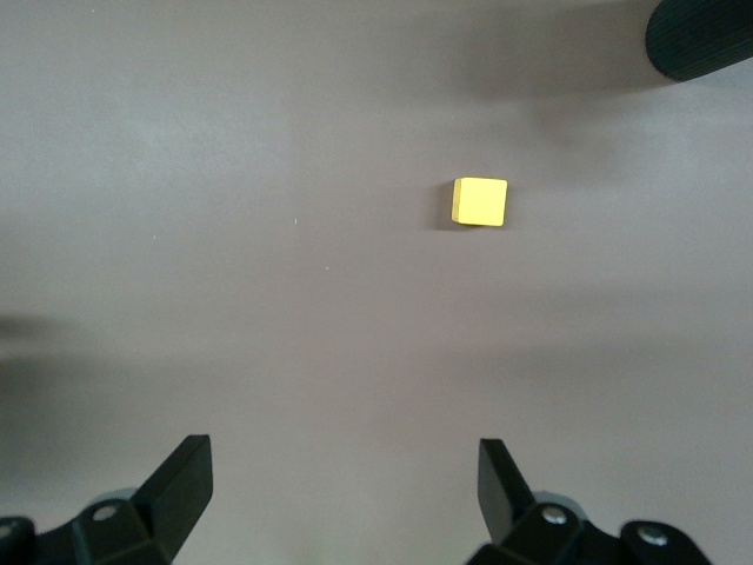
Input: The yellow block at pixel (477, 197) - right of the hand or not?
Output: yep
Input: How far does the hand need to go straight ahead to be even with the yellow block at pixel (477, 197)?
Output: 34.2 cm
